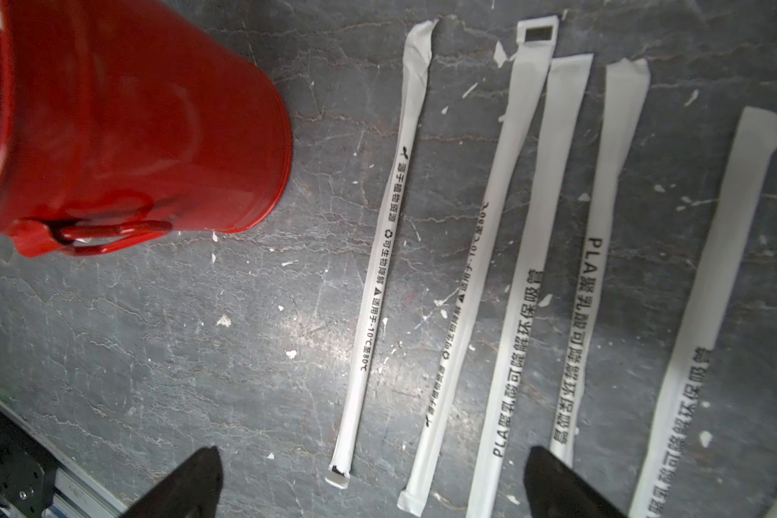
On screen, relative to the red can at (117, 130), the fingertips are lower.
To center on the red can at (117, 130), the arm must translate left.
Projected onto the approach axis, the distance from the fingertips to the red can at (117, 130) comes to 4.0 cm.
